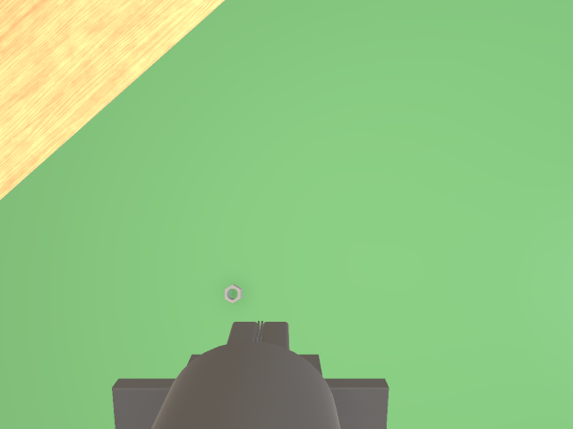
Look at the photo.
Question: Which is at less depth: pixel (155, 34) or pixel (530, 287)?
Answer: pixel (530, 287)

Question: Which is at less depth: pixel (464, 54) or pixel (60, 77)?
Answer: pixel (464, 54)

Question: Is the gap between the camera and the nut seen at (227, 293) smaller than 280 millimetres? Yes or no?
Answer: yes

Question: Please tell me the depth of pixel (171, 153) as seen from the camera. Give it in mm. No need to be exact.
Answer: 238

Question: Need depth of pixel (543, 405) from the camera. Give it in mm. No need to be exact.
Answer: 198

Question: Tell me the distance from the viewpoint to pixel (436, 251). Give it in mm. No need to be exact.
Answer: 214

